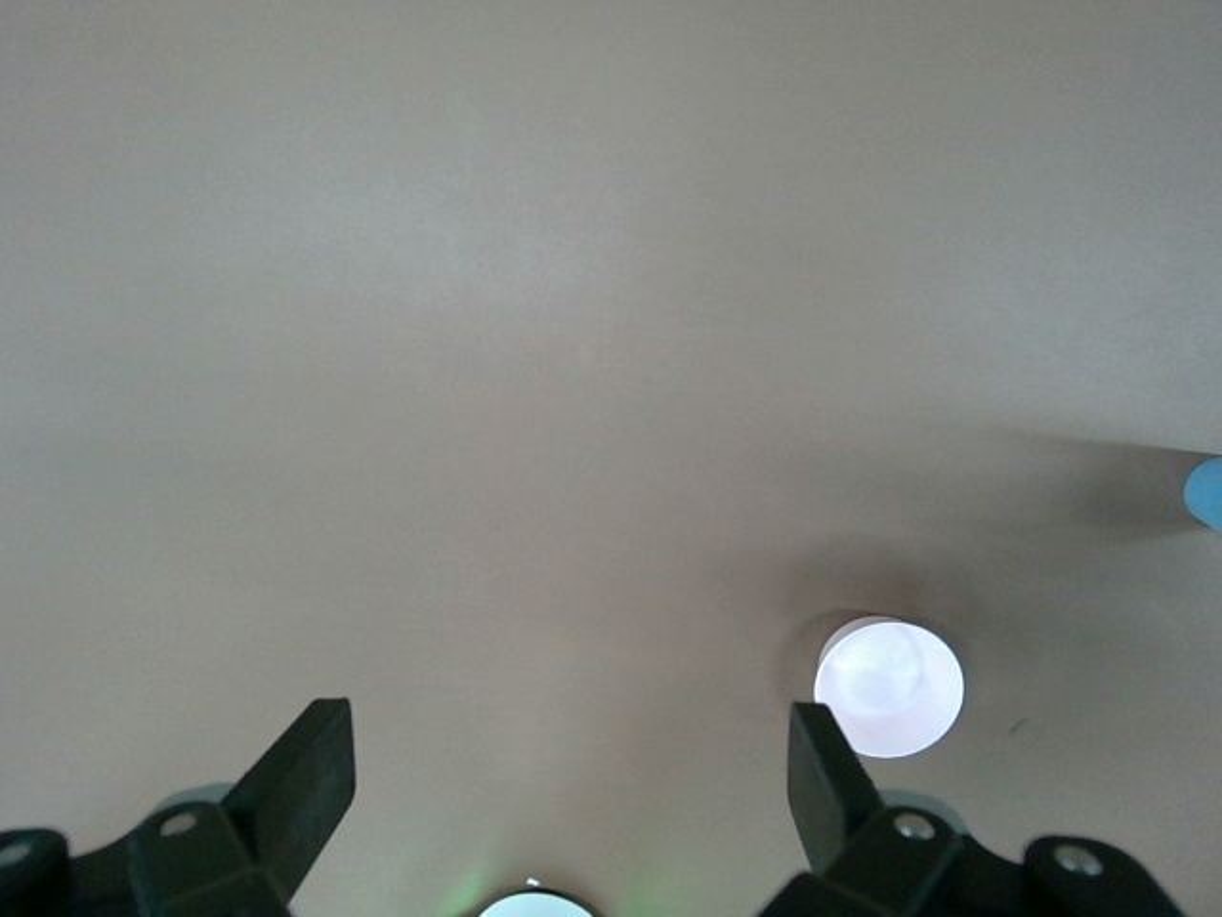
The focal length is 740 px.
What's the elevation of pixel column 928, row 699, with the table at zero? 2.4 cm.
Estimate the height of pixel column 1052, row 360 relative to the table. 0.0 cm.
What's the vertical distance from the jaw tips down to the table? 46.9 cm.
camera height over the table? 61.8 cm.
